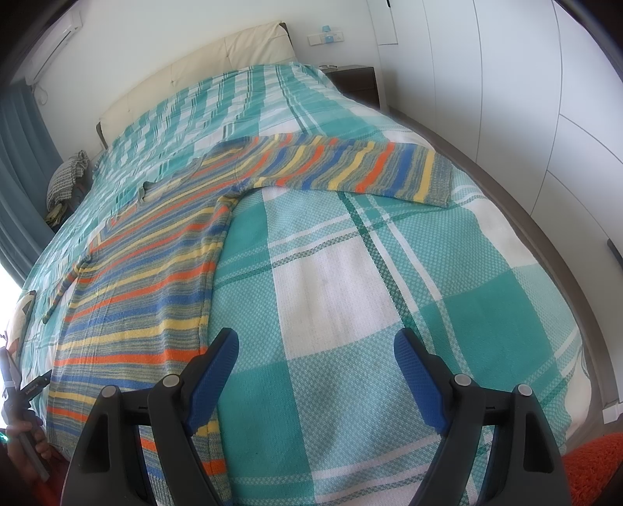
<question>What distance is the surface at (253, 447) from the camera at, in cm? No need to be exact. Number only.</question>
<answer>11</answer>
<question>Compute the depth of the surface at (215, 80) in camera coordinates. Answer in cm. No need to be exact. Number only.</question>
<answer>107</answer>
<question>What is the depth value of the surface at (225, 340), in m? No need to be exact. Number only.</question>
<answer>0.10</answer>
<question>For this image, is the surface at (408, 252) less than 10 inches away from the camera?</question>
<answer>Yes</answer>
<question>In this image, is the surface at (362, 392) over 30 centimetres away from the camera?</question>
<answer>No</answer>
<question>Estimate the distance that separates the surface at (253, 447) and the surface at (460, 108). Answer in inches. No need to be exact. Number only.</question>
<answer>51</answer>
